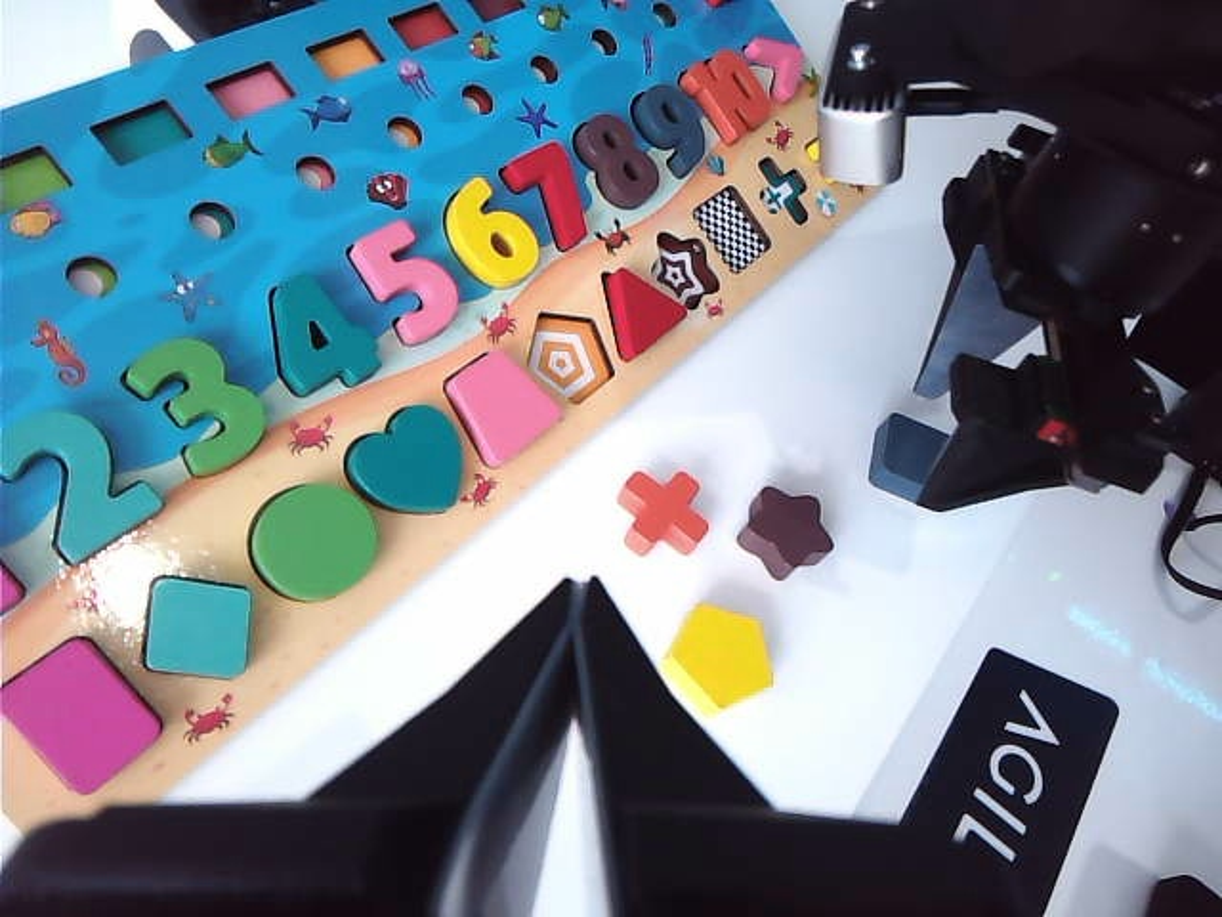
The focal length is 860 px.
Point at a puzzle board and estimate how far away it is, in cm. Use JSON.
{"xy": [312, 170], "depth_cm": 32.4}
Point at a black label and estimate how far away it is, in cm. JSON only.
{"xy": [1003, 791], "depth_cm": 34.4}
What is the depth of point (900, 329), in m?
0.425
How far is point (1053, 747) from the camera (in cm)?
36.2
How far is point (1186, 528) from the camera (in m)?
0.459
